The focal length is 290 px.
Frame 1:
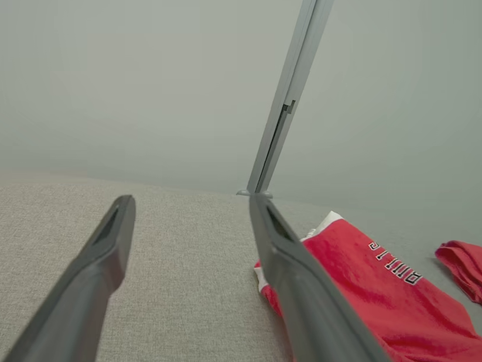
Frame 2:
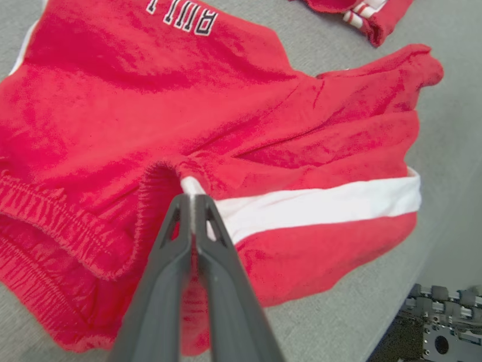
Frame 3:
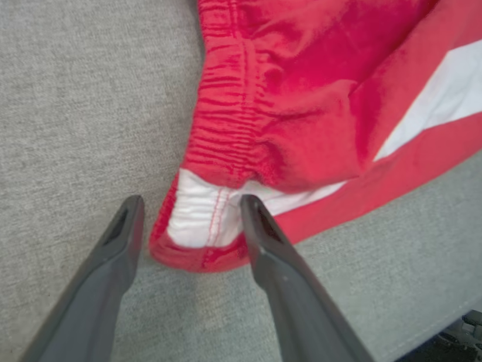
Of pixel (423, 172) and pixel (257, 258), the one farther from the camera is pixel (423, 172).
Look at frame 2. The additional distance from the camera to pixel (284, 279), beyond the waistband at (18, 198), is 3.6 centimeters.
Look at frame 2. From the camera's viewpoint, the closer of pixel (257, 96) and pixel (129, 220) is pixel (129, 220).
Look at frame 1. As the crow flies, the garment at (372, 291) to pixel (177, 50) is 57.1 centimeters.
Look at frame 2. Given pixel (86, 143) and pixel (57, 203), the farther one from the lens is pixel (86, 143).
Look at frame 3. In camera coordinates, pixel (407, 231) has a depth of 16.6 centimeters.
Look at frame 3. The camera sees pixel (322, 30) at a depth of 11.1 centimeters.
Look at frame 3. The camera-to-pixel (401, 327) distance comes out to 15.3 centimeters.
